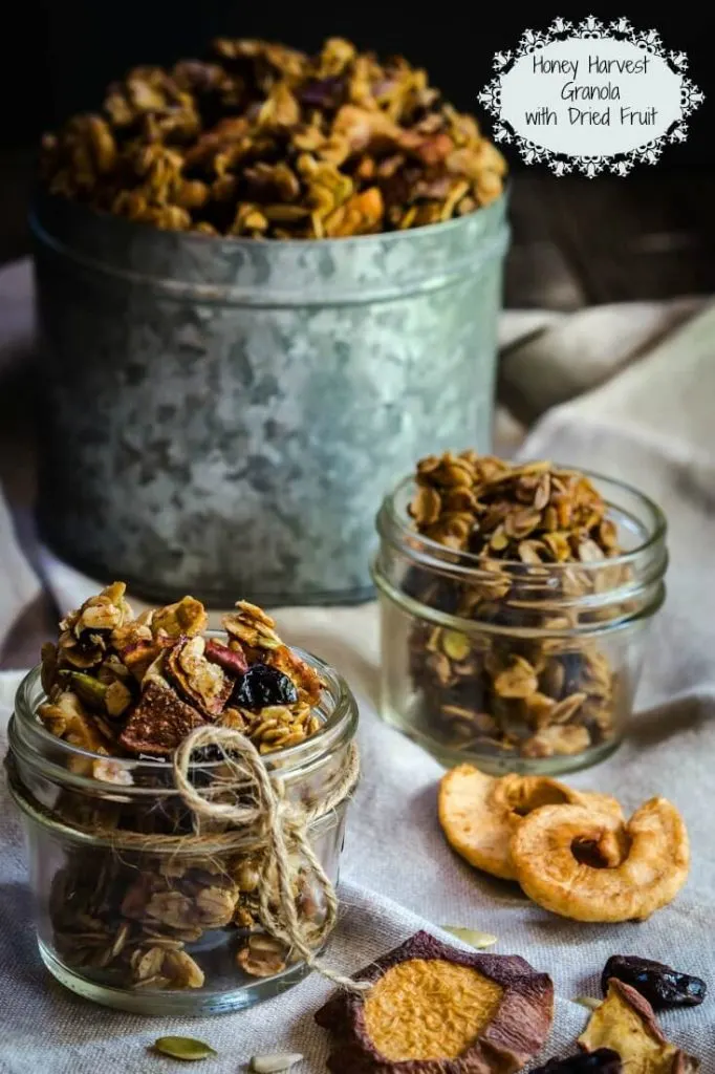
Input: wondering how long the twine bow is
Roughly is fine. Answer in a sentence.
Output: The object referred to as the twine bow is roughly 59 mm long.
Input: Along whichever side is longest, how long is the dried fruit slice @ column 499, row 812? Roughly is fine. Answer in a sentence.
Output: The physical length of the dried fruit slice @ column 499, row 812 comes to roughly 41 mm.
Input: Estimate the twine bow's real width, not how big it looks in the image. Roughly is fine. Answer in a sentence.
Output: Edge to edge, the twine bow spans 33 mm.
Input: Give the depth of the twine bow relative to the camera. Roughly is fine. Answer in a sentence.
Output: The twine bow lies at roughly 459 mm from the camera.
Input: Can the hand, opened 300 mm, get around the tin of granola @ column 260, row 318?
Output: yep
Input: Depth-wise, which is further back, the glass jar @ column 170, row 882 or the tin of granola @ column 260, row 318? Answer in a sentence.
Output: Of the glass jar @ column 170, row 882 and the tin of granola @ column 260, row 318, the one with the larger depth is the tin of granola.
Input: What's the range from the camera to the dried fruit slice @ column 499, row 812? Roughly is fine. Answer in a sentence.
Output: Along the camera's viewing axis, the dried fruit slice @ column 499, row 812 is 545 mm out.
